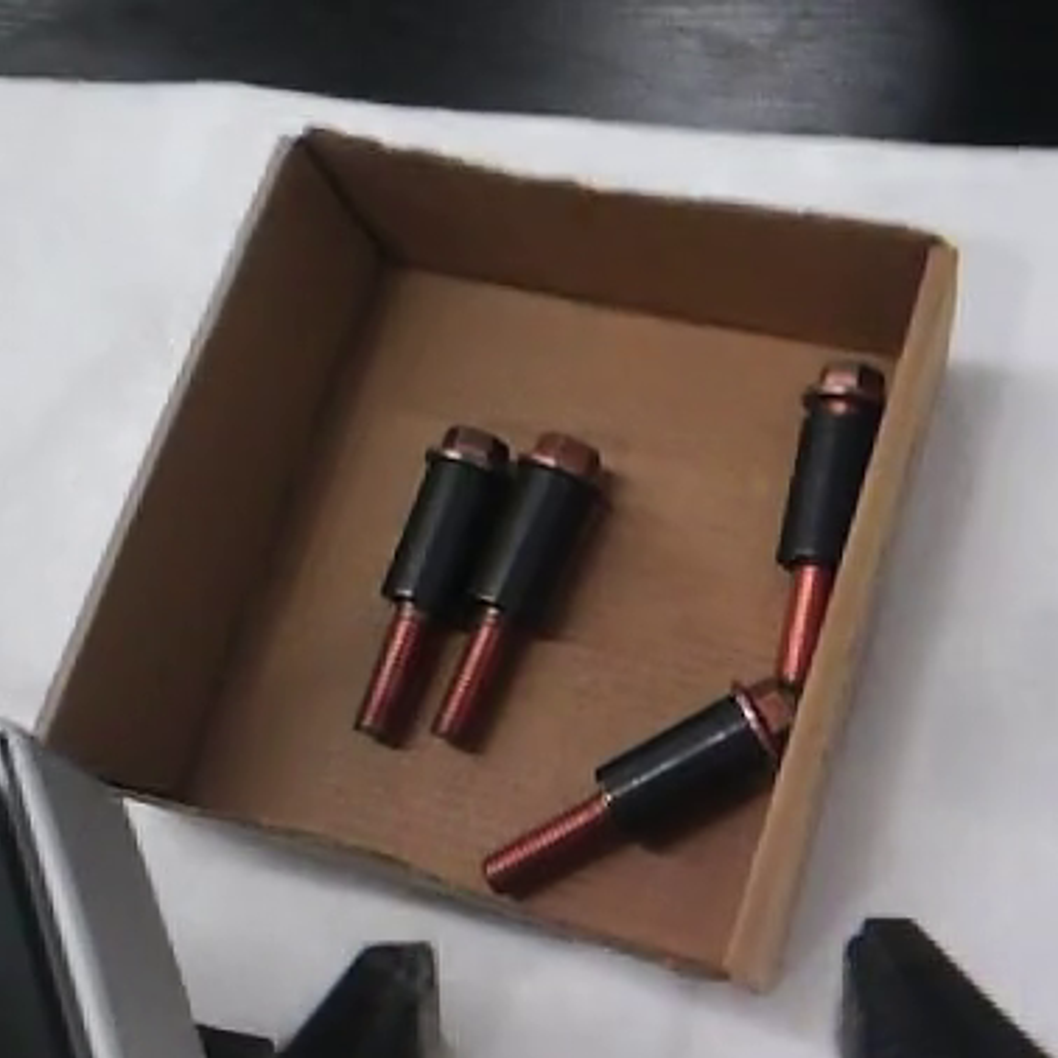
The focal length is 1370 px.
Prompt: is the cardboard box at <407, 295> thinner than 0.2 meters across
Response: yep

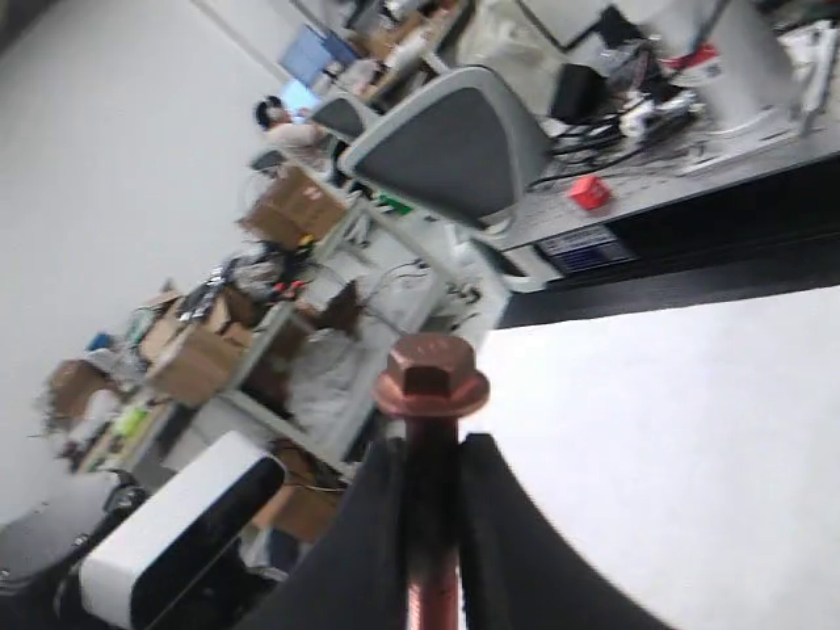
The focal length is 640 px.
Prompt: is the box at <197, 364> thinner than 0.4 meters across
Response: yep

